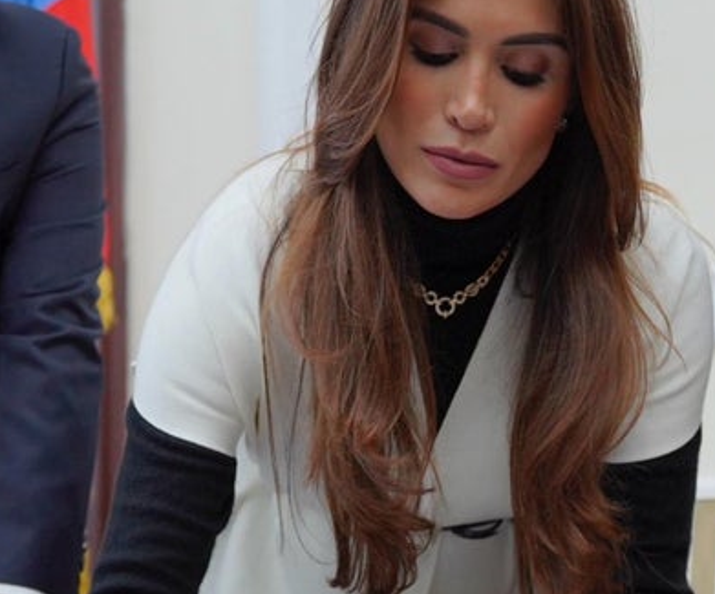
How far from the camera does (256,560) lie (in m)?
1.82

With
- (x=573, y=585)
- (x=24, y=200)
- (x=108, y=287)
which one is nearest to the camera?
(x=573, y=585)

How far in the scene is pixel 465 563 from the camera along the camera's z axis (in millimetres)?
1814

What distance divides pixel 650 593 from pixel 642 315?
0.24 m

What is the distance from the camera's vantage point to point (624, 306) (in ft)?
5.77

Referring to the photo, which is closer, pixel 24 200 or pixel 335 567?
pixel 335 567

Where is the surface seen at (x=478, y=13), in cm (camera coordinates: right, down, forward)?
(10, -23, 169)

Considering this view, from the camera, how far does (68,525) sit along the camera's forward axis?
1.98 m

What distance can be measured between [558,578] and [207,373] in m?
0.33

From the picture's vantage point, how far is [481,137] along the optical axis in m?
1.69

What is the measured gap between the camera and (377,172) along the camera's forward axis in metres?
1.76

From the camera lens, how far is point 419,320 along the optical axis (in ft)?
5.77

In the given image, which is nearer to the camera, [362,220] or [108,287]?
[362,220]

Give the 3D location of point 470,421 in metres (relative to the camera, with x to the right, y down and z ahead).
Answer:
(0.10, 0.11, 1.78)

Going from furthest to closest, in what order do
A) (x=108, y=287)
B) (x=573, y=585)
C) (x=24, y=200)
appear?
(x=108, y=287) > (x=24, y=200) > (x=573, y=585)

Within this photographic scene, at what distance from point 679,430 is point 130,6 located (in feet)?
8.52

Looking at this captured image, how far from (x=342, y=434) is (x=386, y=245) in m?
0.17

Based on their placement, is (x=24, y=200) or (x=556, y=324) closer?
(x=556, y=324)

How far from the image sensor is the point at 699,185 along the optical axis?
3.65 metres

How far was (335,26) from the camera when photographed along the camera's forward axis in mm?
1742

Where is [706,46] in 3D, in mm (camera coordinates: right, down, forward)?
(613, -439, 3661)

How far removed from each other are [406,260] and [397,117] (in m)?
0.13

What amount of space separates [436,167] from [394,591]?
1.18 feet
